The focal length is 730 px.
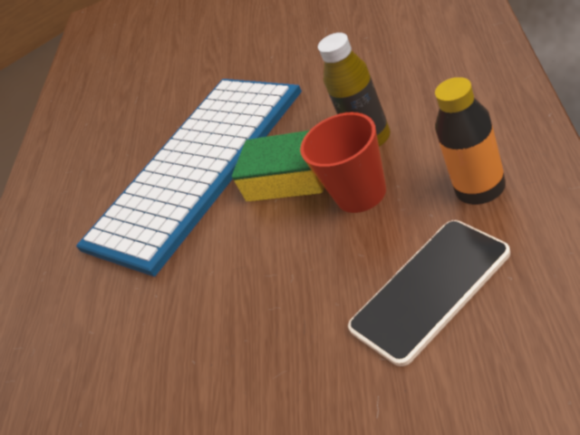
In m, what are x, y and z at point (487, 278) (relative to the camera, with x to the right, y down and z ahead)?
(0.163, 0.051, 0.604)

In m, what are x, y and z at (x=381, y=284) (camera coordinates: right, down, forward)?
(0.082, 0.059, 0.647)

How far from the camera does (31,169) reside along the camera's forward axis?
102.5 cm

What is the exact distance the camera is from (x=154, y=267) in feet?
2.500

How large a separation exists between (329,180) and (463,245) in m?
0.138

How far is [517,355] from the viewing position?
1.805ft

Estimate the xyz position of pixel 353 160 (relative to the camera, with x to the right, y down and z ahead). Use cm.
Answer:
(5.8, -5.1, 66.2)

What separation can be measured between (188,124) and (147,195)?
12.0 centimetres

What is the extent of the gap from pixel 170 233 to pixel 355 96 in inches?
9.61

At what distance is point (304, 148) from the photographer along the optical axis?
701mm

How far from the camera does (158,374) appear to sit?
2.205 feet

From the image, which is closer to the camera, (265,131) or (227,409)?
(227,409)

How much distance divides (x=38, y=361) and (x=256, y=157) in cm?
30.7

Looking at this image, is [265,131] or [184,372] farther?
[265,131]

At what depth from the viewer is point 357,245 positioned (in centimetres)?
69.0

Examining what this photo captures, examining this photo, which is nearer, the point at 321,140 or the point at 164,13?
the point at 321,140

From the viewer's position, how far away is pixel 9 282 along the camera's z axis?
0.859 m

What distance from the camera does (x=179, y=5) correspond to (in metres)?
1.216

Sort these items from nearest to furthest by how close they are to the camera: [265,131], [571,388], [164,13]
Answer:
[571,388] < [265,131] < [164,13]

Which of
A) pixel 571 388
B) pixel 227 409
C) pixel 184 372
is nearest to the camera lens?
pixel 571 388

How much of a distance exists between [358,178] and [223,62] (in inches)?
16.72

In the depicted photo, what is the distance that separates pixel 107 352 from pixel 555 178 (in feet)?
1.490

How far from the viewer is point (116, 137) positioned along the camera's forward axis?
0.997m
